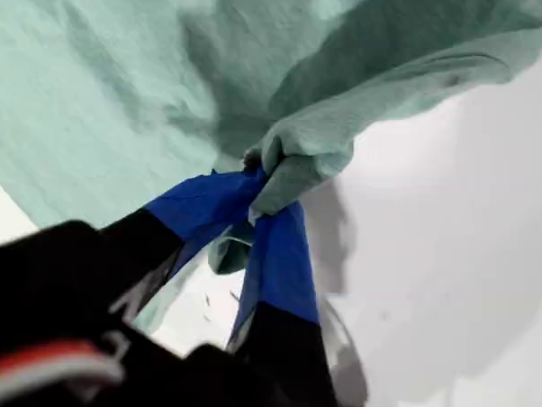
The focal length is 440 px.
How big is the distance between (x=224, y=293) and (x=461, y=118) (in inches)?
7.69

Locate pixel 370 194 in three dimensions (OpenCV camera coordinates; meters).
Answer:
(0.057, -0.005, 0.254)

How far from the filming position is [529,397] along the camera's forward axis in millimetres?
301

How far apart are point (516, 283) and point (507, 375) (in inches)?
3.07

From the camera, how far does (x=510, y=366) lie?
0.291m

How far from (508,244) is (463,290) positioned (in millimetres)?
40

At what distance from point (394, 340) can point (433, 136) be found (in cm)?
14.9

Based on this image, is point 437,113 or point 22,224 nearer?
point 437,113

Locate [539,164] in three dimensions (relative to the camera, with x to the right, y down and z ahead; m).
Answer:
(0.132, -0.019, 0.222)

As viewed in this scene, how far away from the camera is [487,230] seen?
24.7 centimetres

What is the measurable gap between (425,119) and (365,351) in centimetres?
17.4

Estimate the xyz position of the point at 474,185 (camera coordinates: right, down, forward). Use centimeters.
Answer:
(10.7, -1.0, 23.6)

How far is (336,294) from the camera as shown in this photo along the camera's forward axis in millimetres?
297

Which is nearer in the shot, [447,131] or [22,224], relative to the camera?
[447,131]

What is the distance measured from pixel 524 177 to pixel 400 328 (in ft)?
0.414

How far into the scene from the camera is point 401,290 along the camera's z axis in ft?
0.923

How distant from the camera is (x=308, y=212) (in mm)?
270

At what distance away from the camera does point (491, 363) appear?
29.3 centimetres

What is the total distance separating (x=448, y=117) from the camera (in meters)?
0.221

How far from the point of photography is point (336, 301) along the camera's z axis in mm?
299
